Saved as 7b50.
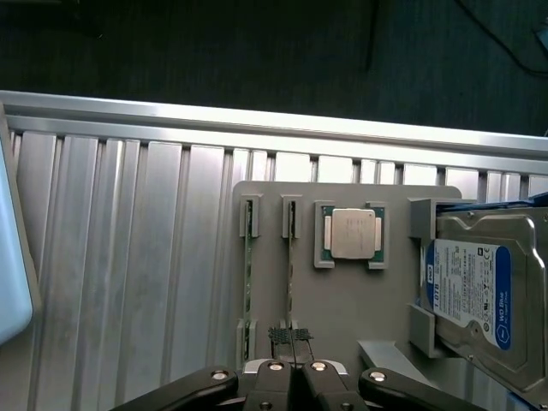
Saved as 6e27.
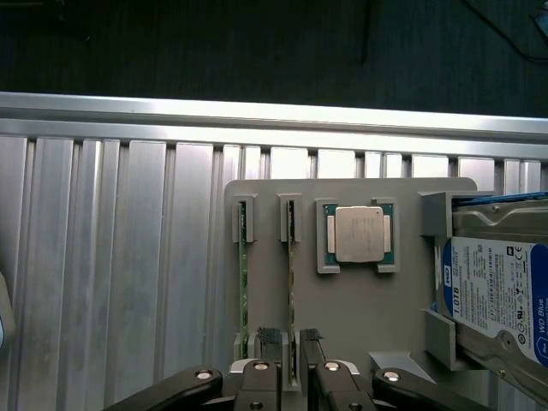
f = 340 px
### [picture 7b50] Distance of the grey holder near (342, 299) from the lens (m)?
0.301 m

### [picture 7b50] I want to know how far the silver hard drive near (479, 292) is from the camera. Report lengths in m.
0.212 m

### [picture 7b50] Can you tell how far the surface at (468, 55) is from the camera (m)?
1.221 m

